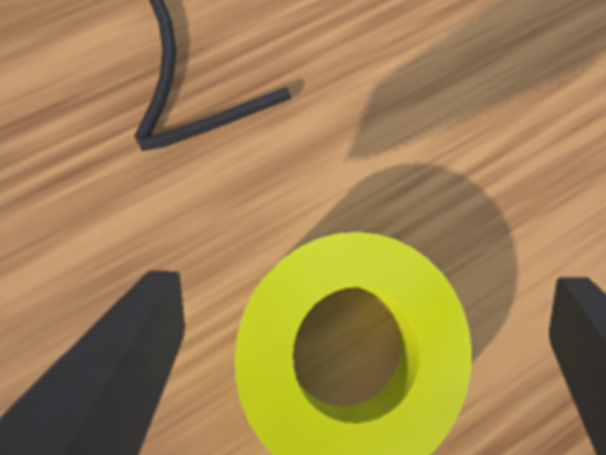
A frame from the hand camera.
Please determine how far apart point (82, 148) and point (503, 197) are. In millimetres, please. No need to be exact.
124 mm
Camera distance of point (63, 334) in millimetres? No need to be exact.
160 mm
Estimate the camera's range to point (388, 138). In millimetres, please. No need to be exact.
171 mm
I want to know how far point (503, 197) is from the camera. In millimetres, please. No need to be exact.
173 mm
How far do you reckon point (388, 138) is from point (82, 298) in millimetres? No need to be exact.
95 mm
